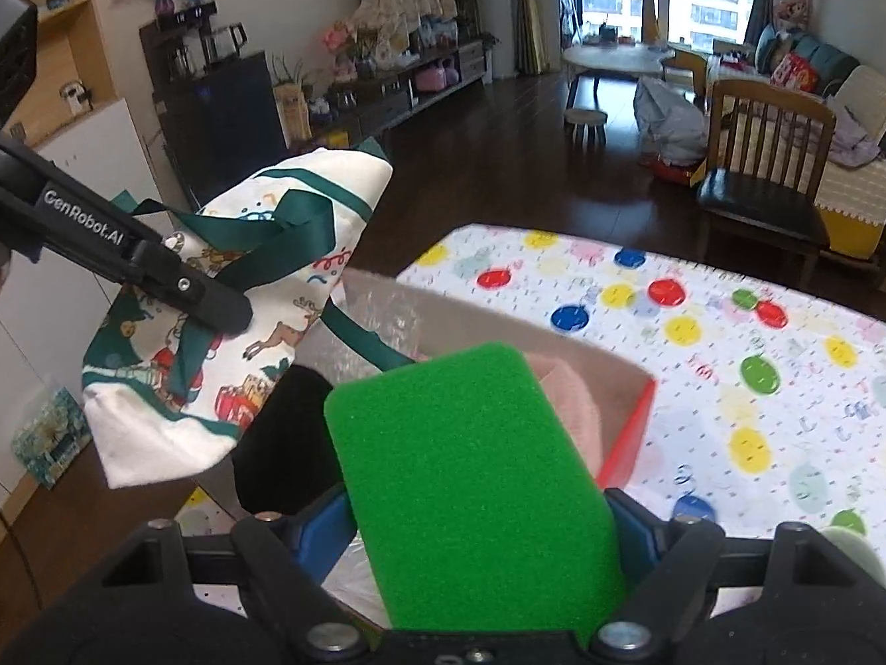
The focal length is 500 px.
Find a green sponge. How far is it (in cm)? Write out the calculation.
Position in the image: (485, 523)
Edge pixels: (365, 543), (589, 475)
Size in pixels = sqrt((589 - 365)^2 + (543 - 475)^2) = 234 px
Real size: about 5.4 cm
Depth = focal length * real size / size in pixels = 500 * 5.4 / 234 = 11.5 cm
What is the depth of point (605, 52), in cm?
281.7
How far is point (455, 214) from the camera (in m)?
2.15
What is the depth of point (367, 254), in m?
1.97
